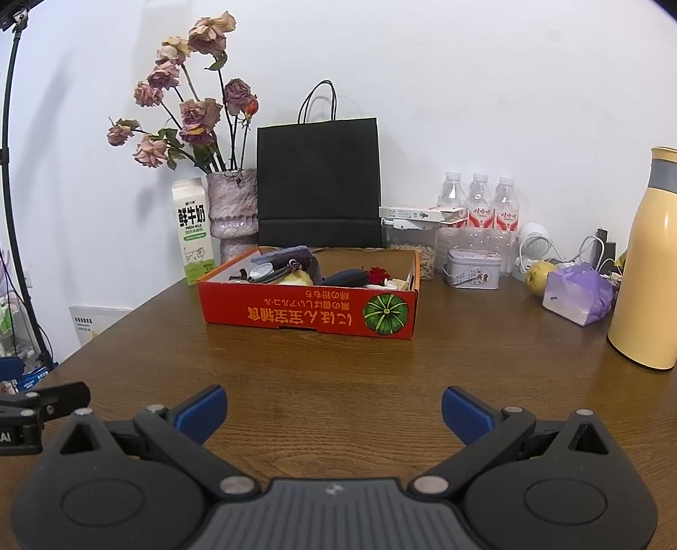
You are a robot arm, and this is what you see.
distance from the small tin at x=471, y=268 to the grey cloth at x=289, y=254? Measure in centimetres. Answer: 34.4 cm.
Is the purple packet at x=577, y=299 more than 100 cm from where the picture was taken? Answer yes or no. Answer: No.
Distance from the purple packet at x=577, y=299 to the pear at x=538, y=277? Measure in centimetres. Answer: 10.5 cm.
